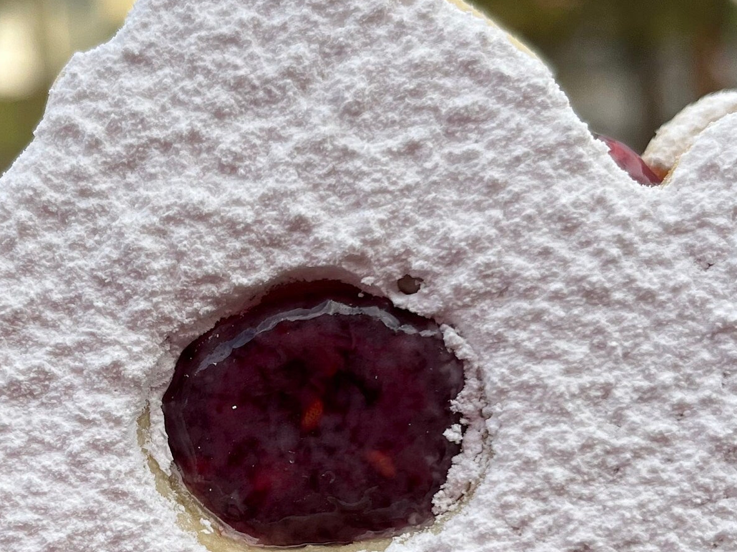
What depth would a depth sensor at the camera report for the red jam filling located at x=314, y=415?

Somewhere near 127 millimeters.

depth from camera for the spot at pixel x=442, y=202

Depth: 124 millimeters.

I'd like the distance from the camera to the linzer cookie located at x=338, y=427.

128 millimeters, roughly.

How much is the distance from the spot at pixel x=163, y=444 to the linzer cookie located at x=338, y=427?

approx 13 millimeters

